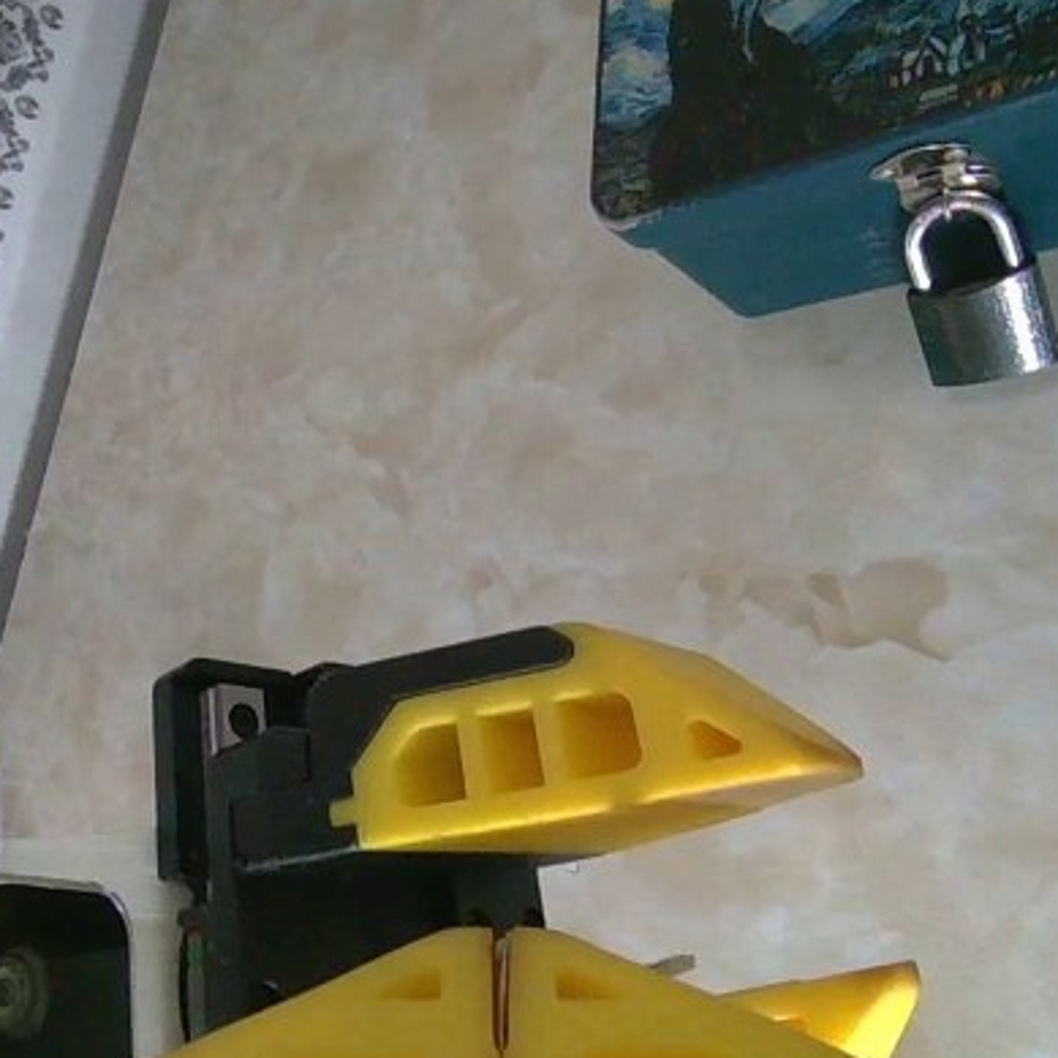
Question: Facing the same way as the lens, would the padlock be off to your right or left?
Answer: Right

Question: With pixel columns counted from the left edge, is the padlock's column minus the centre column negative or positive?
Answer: Positive

